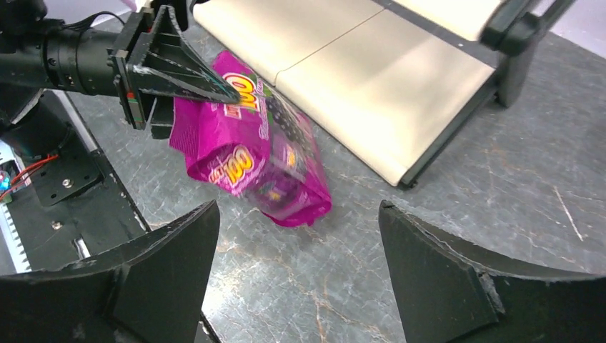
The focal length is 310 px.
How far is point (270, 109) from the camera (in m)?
0.278
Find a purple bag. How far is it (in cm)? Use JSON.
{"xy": [246, 146], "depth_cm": 23.2}
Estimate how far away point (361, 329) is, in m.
0.301
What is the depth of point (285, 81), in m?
0.443
